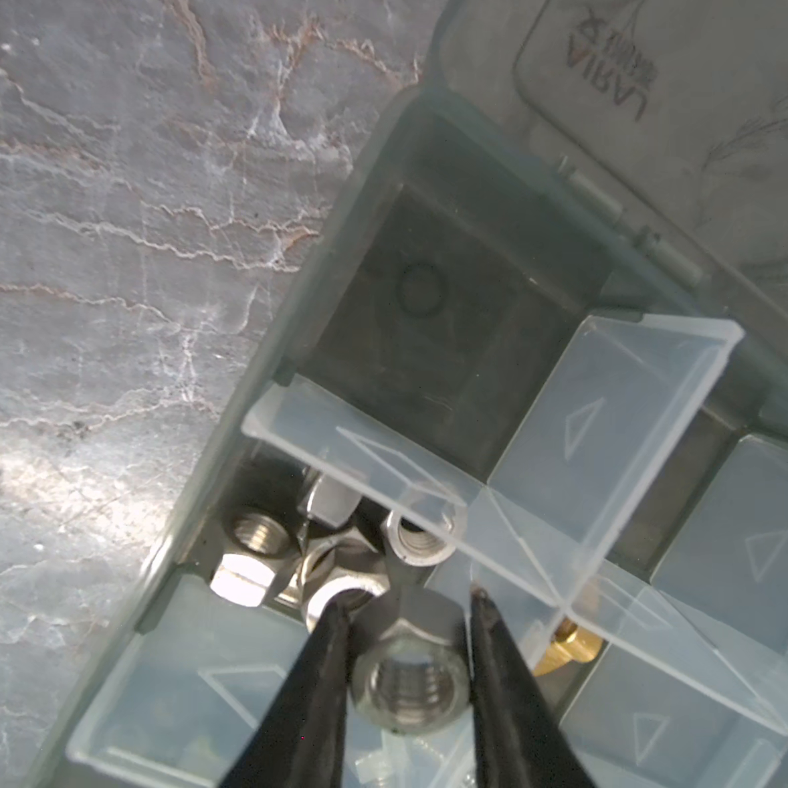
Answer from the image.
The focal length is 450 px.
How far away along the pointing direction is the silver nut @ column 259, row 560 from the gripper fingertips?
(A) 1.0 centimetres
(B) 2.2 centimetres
(B)
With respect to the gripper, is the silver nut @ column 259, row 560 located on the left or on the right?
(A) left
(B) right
(A)
